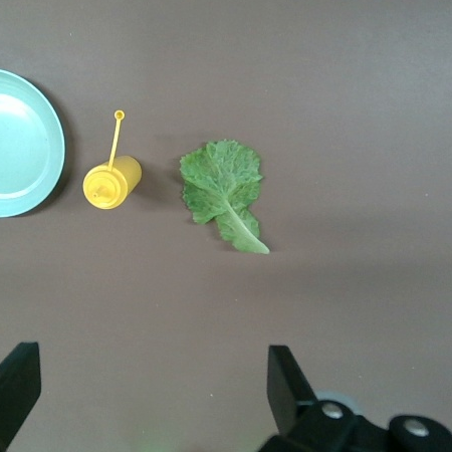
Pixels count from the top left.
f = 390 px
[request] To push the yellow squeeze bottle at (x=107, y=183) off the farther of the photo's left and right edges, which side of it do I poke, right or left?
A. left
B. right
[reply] A
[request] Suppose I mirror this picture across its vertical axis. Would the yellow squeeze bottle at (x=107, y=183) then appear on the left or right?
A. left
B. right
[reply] B
